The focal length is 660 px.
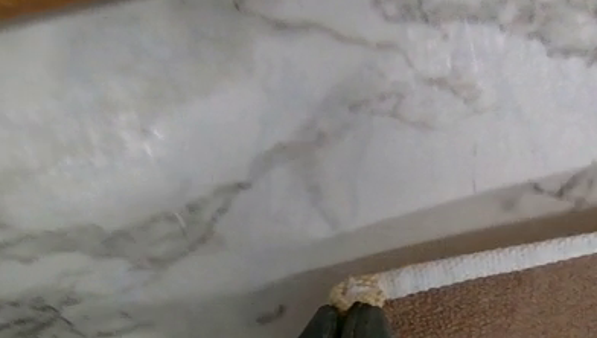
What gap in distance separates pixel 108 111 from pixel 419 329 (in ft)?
0.300

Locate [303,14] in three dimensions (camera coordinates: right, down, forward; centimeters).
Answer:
(0.2, -3.5, 15.5)

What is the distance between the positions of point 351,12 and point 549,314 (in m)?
0.094

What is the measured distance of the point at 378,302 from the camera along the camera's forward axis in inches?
6.37

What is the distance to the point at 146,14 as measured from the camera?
5.99 inches

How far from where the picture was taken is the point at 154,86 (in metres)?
0.154

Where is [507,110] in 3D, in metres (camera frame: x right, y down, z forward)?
(0.053, -0.015, 0.163)

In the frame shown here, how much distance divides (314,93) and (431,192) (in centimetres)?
3.8

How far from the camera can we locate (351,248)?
16.4 cm

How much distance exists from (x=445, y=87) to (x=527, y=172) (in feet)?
0.103

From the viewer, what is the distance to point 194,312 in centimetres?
16.2

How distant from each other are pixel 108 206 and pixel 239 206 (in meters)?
0.029

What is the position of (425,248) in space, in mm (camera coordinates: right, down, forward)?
(33, 20, 166)

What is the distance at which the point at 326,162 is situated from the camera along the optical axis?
16.0 centimetres

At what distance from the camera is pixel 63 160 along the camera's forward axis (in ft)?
0.507

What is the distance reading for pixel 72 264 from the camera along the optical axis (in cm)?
15.7

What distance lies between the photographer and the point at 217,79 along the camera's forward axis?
0.155 meters

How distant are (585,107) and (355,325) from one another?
87 mm
